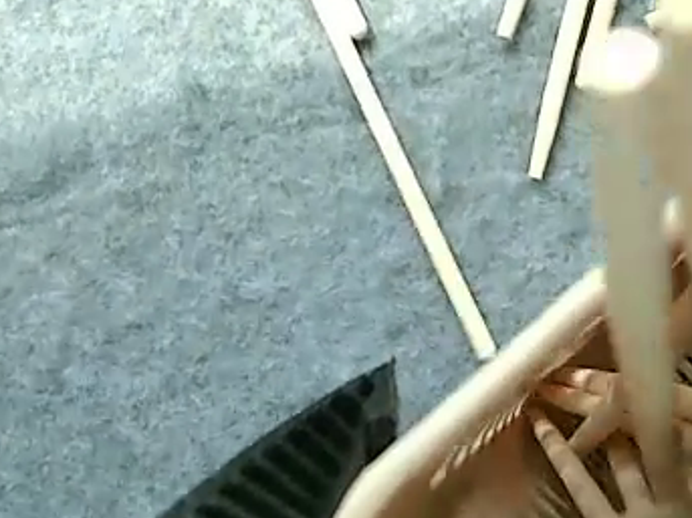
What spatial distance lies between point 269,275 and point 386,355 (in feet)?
0.12

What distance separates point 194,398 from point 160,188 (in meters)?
0.06

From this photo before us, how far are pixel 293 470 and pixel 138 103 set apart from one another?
0.17 metres

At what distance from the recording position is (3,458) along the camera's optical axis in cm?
26.0

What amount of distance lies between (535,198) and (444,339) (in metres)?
0.04

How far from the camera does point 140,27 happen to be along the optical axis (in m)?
0.25

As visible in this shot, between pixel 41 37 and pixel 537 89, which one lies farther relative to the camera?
pixel 41 37

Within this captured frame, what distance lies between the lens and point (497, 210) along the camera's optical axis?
0.752 ft

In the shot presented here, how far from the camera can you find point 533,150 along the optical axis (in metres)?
0.23

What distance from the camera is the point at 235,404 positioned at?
0.24 metres

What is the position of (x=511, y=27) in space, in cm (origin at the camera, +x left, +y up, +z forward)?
(-4.2, 5.9, 22.9)

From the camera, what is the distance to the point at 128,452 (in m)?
0.25

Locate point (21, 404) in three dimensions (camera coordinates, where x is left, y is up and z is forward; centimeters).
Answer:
(8.7, -3.9, 25.9)

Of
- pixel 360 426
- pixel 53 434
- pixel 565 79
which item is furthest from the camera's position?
pixel 53 434

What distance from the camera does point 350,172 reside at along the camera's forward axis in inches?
9.35

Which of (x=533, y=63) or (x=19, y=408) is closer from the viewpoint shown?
(x=533, y=63)

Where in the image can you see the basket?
(408, 464)

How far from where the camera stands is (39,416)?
258 mm
